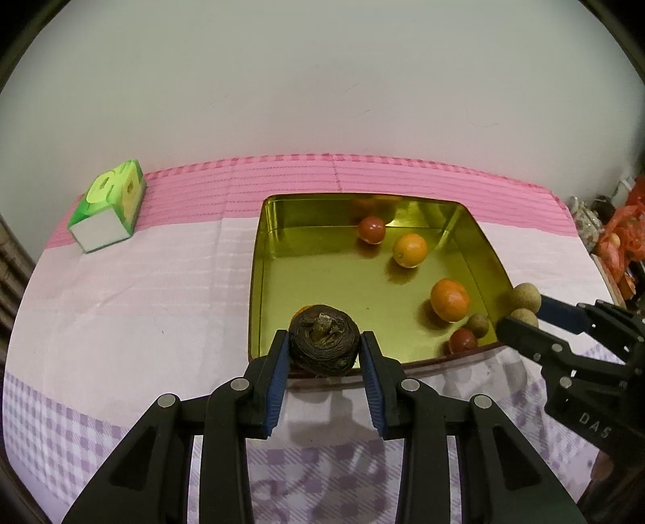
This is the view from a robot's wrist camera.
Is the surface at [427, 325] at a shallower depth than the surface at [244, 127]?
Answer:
yep
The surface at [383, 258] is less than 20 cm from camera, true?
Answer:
nope
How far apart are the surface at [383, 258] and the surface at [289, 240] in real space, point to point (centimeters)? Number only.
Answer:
10.4
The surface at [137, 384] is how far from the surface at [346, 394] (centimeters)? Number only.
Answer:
18.7
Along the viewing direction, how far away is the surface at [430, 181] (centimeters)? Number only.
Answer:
36.7
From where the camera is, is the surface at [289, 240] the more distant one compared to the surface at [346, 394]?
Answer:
yep
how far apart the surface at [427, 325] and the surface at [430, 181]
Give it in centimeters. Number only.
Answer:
26.4
